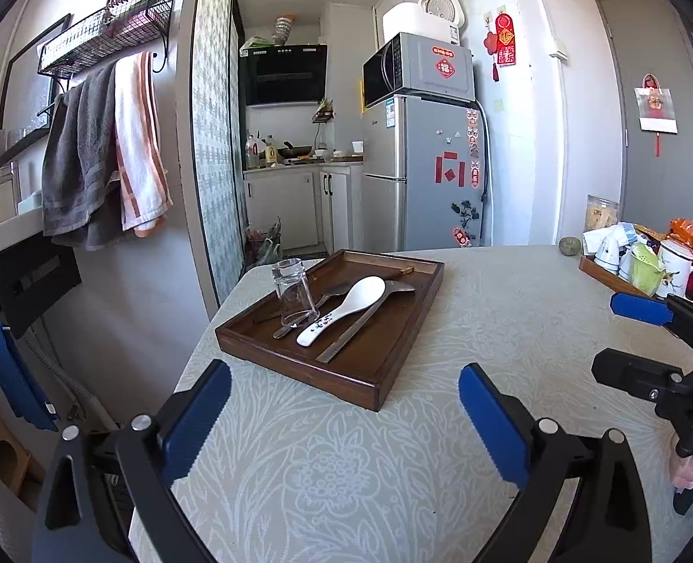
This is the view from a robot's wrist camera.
Question: Find a desk. Give the pixel, then the depth in inches.
Answer: (509, 309), 13.2 inches

